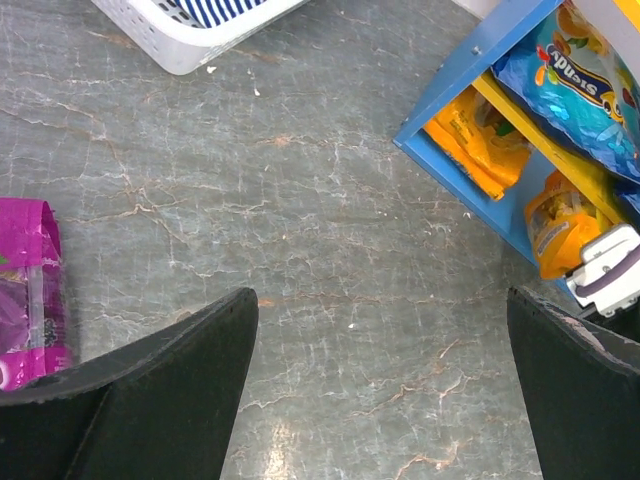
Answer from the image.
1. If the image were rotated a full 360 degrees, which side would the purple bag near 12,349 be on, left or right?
Left
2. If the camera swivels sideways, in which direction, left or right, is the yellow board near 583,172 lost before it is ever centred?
Left
